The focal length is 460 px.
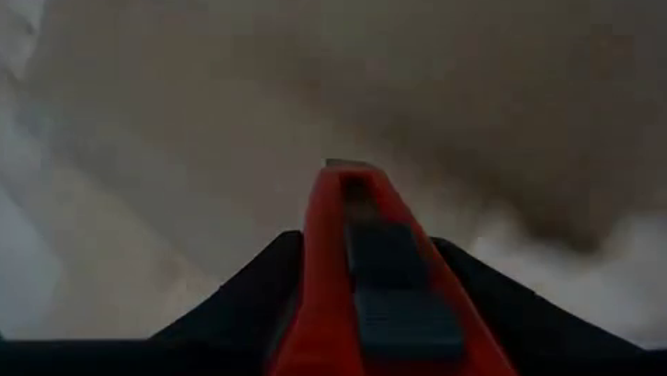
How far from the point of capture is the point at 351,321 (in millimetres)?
67

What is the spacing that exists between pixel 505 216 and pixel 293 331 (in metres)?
0.16

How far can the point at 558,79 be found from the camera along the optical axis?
183mm

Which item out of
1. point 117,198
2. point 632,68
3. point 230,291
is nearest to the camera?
point 230,291

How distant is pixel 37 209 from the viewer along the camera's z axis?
13.63 inches

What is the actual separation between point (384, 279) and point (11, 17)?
0.38m

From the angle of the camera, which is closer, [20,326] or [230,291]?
[230,291]

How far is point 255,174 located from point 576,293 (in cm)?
16.6

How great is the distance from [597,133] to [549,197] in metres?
0.03

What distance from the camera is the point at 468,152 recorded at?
20.2 cm

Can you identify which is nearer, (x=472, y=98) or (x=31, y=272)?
(x=472, y=98)

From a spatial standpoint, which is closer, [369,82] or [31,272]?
[369,82]

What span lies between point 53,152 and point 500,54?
1.021 ft

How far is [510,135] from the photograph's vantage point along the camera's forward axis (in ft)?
0.64

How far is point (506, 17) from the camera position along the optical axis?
187mm

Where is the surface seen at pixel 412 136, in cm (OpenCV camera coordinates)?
(3.7, -2.4, 21.2)

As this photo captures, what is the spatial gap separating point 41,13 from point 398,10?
0.27 m

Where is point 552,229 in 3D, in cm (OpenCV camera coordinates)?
(9.2, 1.7, 19.2)

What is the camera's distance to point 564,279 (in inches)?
7.59

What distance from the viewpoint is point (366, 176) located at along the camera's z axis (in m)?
0.12

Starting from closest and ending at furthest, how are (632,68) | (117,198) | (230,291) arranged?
(230,291) < (632,68) < (117,198)

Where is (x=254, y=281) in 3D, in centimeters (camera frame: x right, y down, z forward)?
(-1.4, 1.6, 7.8)

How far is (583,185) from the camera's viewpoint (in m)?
0.18
